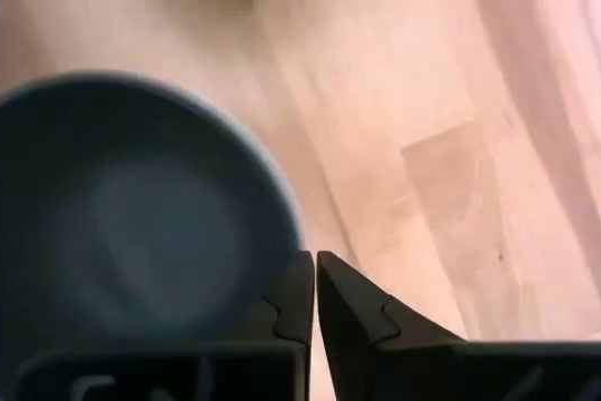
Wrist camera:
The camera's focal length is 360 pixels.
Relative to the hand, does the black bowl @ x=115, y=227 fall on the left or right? left
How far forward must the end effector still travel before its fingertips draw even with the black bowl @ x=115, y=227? about 6.1cm
